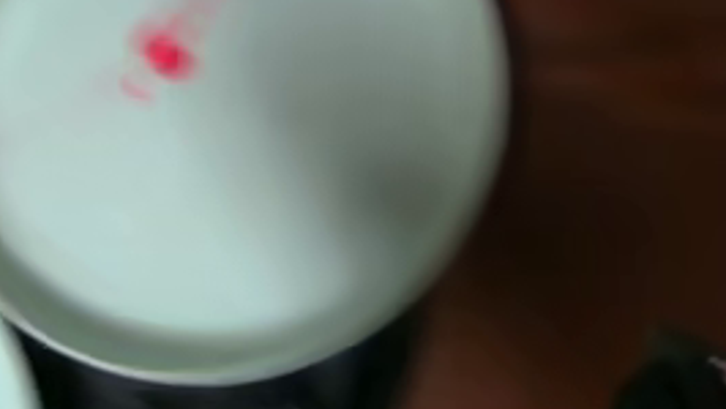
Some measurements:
**Question:** is the spot at pixel x=85, y=323 behind the spot at pixel x=574, y=85 depth-wise
Format: JSON
**Answer:** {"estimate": false}

**Question:** Depth of the spot at pixel x=443, y=115 from the viewer, in centimetres? Format: JSON
**Answer:** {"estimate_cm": 27.3}

**Question:** Between the spot at pixel x=66, y=110 and the spot at pixel x=189, y=124, what's the distance, in centimetres? Format: JSON
**Answer:** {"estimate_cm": 4.2}

